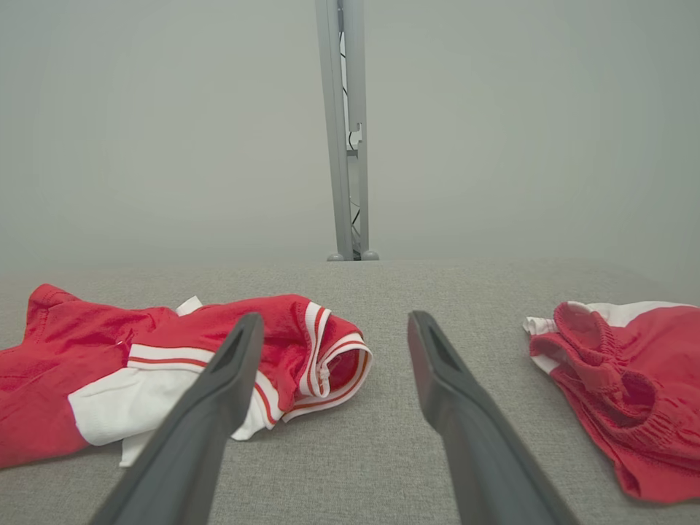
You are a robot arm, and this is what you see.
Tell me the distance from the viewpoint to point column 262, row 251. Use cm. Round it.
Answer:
roughly 80 centimetres
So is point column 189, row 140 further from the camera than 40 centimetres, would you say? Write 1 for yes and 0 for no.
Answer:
1
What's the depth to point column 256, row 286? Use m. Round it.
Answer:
roughly 0.43 metres
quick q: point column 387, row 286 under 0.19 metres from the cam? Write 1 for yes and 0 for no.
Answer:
0
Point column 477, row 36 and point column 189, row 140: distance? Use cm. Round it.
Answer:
roughly 54 centimetres
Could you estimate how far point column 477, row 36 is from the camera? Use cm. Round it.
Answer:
roughly 62 centimetres
